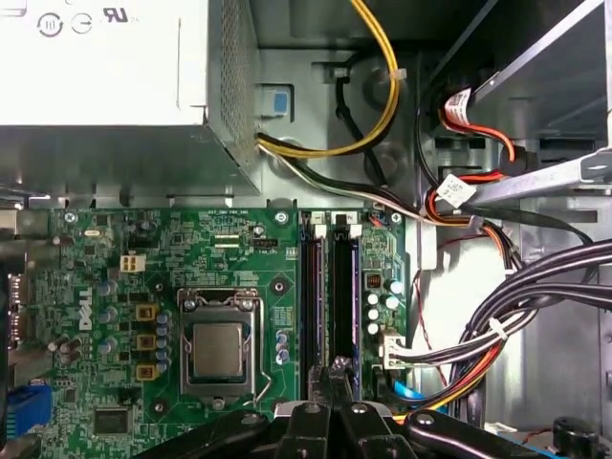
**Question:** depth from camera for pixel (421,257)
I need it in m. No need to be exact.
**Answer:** 0.25 m

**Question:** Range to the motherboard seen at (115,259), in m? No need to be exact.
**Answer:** 0.24 m

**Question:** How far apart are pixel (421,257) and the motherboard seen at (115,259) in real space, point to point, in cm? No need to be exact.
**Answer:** 19 cm

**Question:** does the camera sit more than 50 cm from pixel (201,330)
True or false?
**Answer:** false

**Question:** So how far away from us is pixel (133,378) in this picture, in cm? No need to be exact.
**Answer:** 24 cm

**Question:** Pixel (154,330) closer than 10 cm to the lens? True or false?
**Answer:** false

